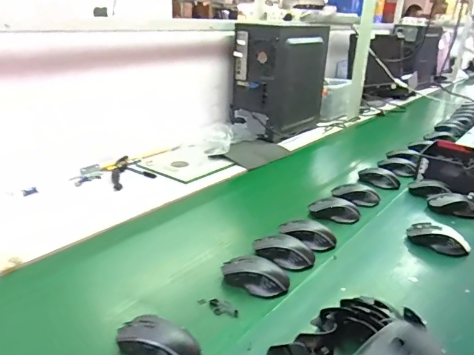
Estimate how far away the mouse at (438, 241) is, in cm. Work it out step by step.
Edge pixels: (407, 228), (470, 249)
Actual size ≈ 13.6 cm
Size in pixels = √((470 - 407)² + (249 - 228)²) = 66 px
Focal length ≈ 410 px
Distance = focal length · actual size / size in pixels = 410 · 13.6 / 66 = 84.5 cm
